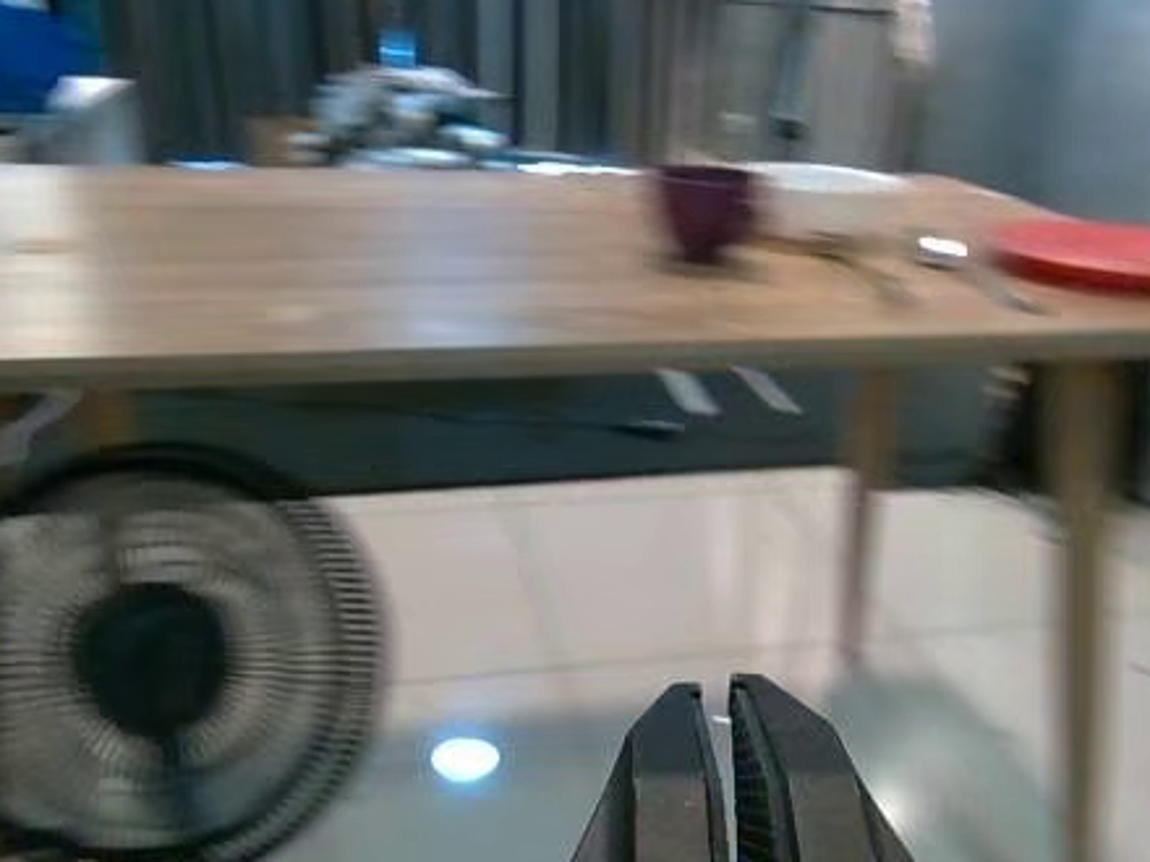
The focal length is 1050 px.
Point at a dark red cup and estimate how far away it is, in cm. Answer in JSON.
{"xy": [701, 199], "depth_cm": 79.6}
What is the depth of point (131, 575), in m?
0.706
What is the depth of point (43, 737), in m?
0.683
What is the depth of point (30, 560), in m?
0.674
